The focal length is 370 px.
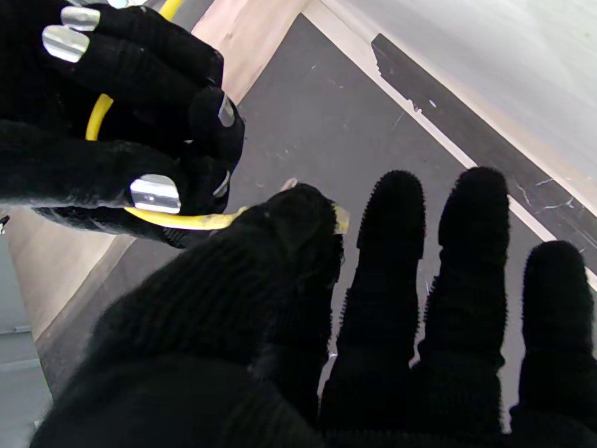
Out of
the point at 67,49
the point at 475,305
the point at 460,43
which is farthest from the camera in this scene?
the point at 460,43

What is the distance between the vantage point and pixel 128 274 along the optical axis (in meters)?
0.84

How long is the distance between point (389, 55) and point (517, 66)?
12.29 inches

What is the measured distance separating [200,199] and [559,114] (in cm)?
29.0

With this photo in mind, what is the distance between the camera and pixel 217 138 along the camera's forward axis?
144 mm

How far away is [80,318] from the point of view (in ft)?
3.05

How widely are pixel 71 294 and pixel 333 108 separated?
2.620ft

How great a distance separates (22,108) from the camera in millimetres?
140

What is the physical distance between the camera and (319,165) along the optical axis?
60.9cm

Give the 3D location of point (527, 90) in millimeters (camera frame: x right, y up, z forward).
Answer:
(189, 110, 284)

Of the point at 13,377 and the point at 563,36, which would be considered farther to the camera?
the point at 13,377

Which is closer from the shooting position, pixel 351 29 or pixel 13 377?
pixel 351 29

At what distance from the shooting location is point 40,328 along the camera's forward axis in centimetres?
103.1

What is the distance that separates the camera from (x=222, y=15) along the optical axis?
0.74m

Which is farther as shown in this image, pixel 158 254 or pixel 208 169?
pixel 158 254

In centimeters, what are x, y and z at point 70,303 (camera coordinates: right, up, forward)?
(-55.4, -19.5, 95.8)

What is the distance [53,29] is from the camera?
0.428ft

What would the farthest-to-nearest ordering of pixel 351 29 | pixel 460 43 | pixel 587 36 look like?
pixel 351 29 → pixel 460 43 → pixel 587 36

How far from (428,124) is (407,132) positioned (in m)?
0.03

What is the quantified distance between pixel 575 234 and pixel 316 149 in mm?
391

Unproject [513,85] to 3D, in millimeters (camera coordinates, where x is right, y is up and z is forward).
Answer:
(184, 119, 296)

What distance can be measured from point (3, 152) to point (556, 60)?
0.28 m

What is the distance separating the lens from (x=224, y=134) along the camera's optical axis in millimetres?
144
